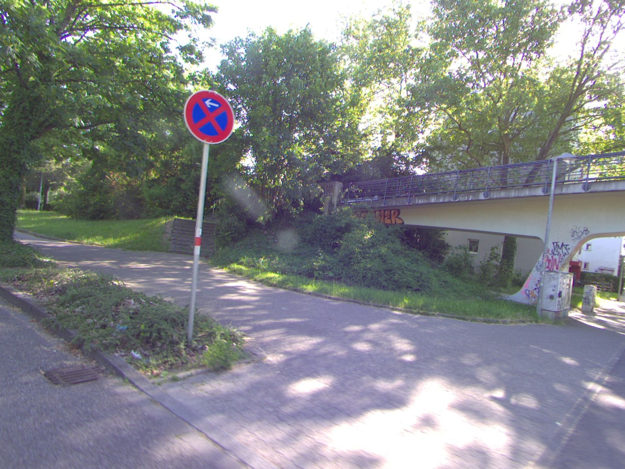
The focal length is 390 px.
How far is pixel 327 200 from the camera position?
672 inches

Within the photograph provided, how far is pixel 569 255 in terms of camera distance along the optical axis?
1423cm

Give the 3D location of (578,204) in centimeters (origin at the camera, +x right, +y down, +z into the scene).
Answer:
(1009, -107, 1413)

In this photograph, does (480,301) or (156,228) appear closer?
(480,301)

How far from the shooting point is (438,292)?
39.7ft

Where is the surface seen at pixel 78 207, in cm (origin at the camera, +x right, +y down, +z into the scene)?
(-1457, -161, 2490)

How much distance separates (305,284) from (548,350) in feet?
20.2

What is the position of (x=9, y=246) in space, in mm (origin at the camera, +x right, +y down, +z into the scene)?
(-7680, 306, 10200)

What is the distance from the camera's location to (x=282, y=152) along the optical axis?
15.3 meters

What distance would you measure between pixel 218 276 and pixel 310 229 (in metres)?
6.18

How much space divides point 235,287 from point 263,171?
6.84 metres

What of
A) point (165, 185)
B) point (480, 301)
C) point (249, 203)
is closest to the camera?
point (480, 301)

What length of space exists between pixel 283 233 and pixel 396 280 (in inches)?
268

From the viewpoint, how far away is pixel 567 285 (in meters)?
11.3

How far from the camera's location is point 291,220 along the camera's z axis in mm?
18511

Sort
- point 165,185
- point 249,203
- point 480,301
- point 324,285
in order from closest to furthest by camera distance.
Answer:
point 324,285 < point 480,301 < point 249,203 < point 165,185

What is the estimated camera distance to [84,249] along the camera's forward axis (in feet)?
48.5

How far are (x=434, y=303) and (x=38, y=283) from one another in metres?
8.46

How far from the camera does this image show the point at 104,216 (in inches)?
996

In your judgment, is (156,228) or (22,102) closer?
(22,102)

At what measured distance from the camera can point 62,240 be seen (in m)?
16.2

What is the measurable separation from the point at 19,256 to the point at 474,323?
36.2 feet
